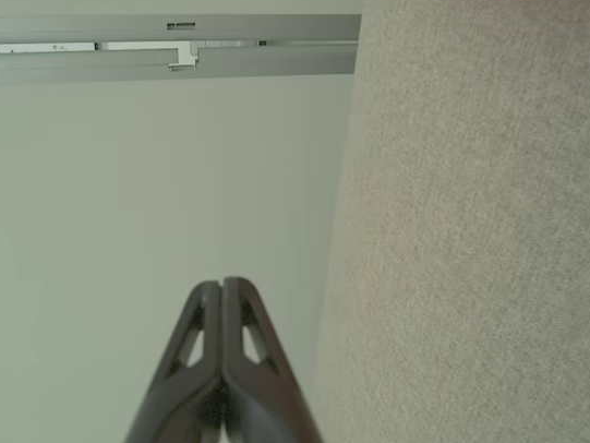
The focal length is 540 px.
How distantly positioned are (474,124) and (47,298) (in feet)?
2.32

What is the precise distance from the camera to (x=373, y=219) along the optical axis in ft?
1.14

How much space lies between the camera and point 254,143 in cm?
74.5

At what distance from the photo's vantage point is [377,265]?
339 mm

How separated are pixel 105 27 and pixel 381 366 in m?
0.51

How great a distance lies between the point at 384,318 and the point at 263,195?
0.48 m

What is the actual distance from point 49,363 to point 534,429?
80.5 centimetres

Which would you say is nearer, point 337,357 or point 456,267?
point 456,267

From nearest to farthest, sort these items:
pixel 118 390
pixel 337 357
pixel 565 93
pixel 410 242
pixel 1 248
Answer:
pixel 565 93 < pixel 410 242 < pixel 337 357 < pixel 1 248 < pixel 118 390

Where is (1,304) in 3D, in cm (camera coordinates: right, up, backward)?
(-43.9, -12.6, -75.0)

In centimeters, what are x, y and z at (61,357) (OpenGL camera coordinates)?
(-37.7, -22.3, -82.4)

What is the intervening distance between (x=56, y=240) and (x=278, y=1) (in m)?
0.43

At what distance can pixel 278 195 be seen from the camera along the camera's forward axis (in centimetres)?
79.1

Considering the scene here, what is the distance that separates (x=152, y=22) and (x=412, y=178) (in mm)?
475

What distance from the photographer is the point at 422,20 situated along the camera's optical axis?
28.1 cm

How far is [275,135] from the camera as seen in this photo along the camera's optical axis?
74.8 cm

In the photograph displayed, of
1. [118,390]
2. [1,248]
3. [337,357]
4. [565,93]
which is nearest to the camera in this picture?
[565,93]

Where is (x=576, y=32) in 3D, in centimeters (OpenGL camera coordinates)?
(8.5, 5.8, -18.2)

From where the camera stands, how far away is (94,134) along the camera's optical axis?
2.213 ft

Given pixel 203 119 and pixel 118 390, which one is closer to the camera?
pixel 203 119

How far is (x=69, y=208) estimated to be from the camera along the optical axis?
27.94 inches

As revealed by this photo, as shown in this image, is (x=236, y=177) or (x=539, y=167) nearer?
(x=539, y=167)

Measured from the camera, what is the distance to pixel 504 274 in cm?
21.7
